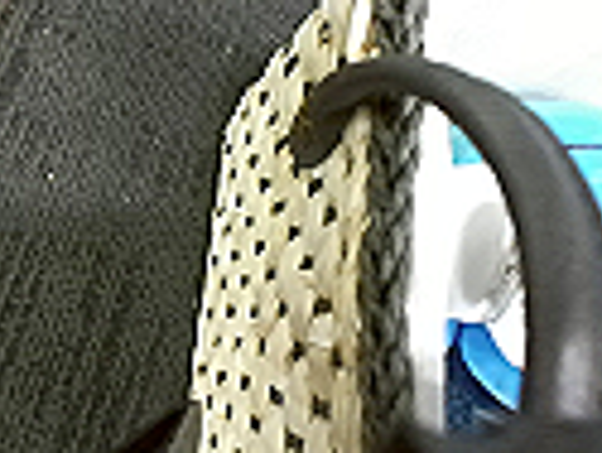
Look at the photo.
Input: How do point [276, 368] and point [156, 315] compare, which is closer to the camera?
Output: point [276, 368]
Input: how far away is the basket located at [276, 301] from the camera in this shot
(Unit: millimetres)
Output: 162 mm
Input: What's the depth of point [84, 74] in this frame in millimetres?
Output: 251 mm
Input: Point [286, 267] vs point [402, 363]: how much deeper into the scene is the first in millimetres?
Output: 57 mm
Input: Point [556, 36] — depth in millimetres?
Output: 205 mm
